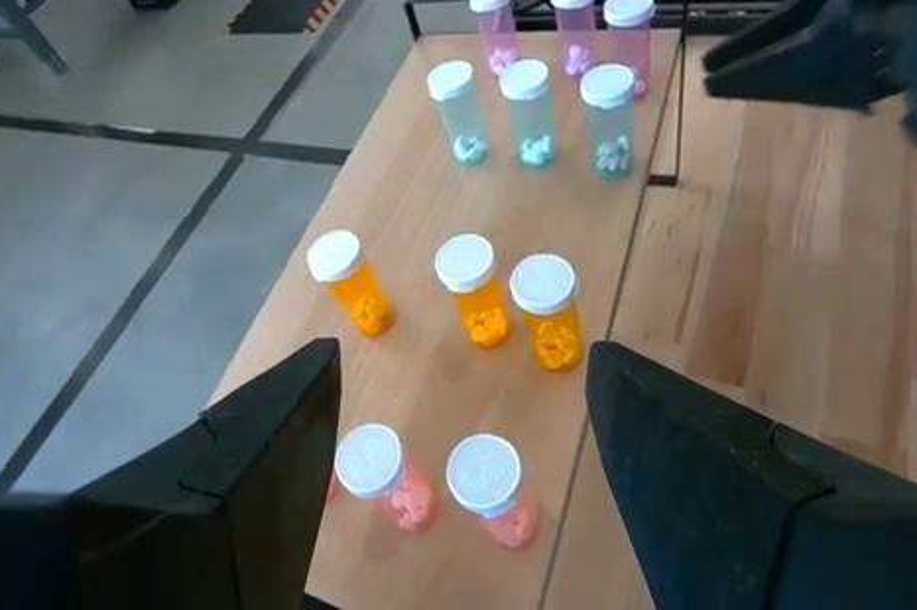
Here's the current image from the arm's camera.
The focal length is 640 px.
**Which of the white cap at (485, 465) or the pink bottle at (630, 6) could the wrist camera touch with a shorter straight move?**
the white cap

**If a robot cleared objects in order of distance from the camera, farthest first, would the pink bottle at (630, 6) be cleared before the white cap at (485, 465)?**
yes

**If the photo is rotated 90 degrees clockwise, which ends up farther right: the pink bottle at (630, 6) or the white cap at (485, 465)?**
the pink bottle

**Suppose a toy car drives from the pink bottle at (630, 6) straight to the photo's right side. Does it have to cross the middle of the photo?**
no

**If the pink bottle at (630, 6) were moved halfway toward the white cap at (485, 465), would it then be left of the white cap at (485, 465) in the camera's view?**
no

